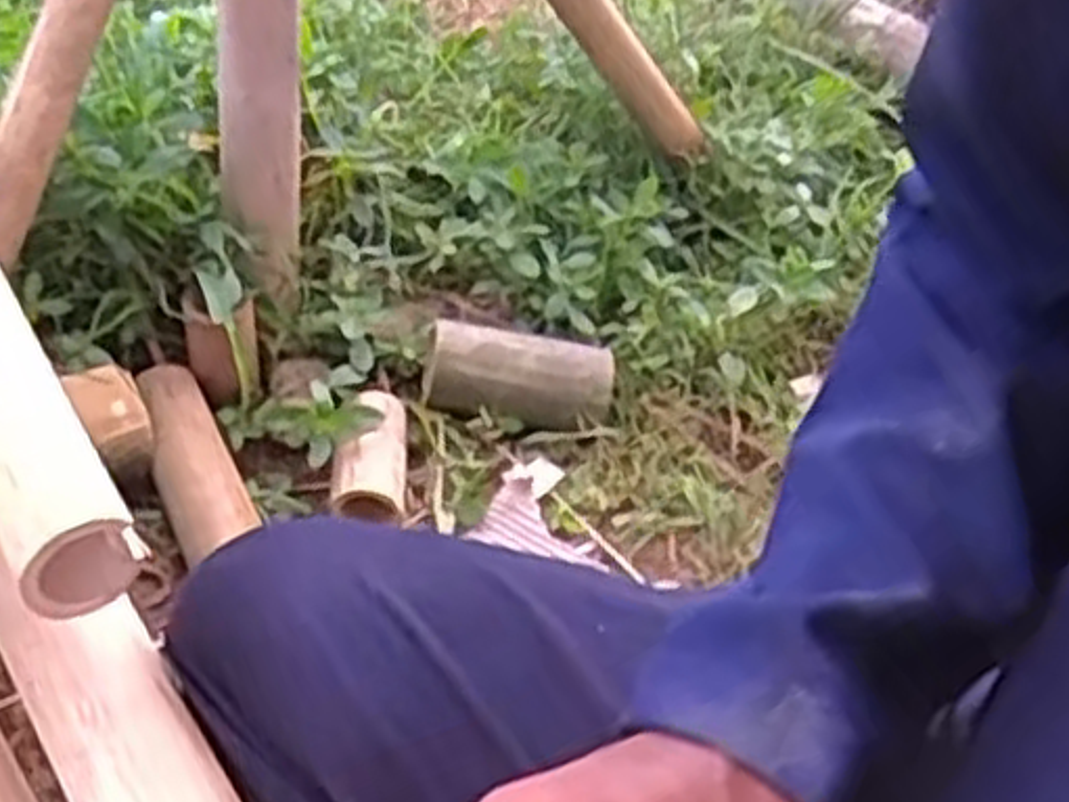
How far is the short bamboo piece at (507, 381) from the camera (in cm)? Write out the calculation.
Endpoints: (425, 360), (613, 395)
Physical span ≈ 14.3 cm
Apparent span = √((613 - 425)² + (395 - 360)²) = 191 px
Focal length ≈ 1350 px
Depth = focal length · physical span / apparent span = 1350 · 14.3 / 191 = 101.1 cm
